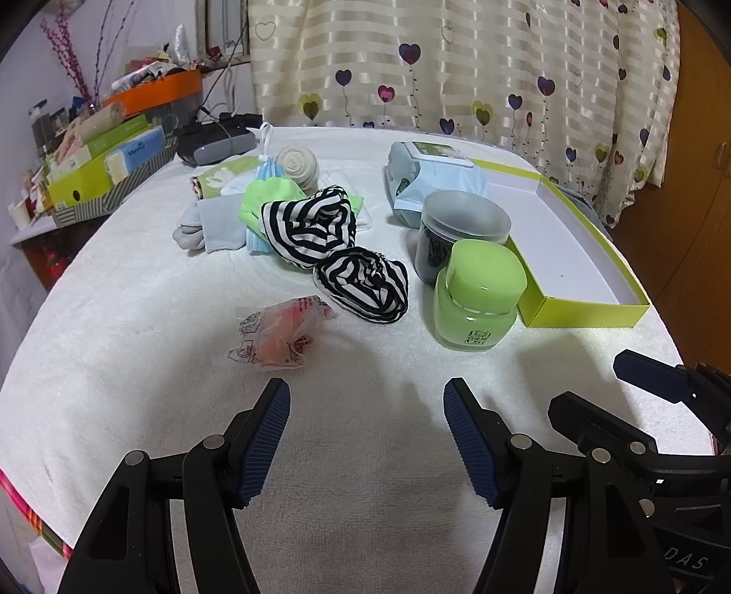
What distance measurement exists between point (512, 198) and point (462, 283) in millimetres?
293

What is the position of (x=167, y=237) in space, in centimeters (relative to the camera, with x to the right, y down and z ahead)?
(-22.2, -6.9, 27.0)

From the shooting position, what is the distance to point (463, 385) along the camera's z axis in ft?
0.345

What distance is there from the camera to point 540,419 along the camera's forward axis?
151mm

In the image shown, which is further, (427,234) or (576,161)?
(576,161)

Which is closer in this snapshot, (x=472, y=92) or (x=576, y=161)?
(x=472, y=92)

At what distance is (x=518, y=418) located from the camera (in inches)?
5.99

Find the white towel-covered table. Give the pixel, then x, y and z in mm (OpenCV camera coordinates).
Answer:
(127, 328), at (-197, 24, 183)

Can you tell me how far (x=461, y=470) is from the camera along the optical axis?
13.2cm

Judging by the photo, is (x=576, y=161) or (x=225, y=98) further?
(x=576, y=161)

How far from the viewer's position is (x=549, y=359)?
0.599ft

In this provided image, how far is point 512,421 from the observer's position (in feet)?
0.496

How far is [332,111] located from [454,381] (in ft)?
2.447

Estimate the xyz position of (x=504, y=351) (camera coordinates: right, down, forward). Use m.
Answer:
(0.098, 0.038, 0.187)

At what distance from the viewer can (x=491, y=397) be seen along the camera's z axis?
163 mm

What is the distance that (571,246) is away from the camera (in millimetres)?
290

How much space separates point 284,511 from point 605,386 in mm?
237

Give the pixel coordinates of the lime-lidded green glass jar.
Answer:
(477, 301)

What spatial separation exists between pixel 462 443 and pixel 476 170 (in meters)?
0.256
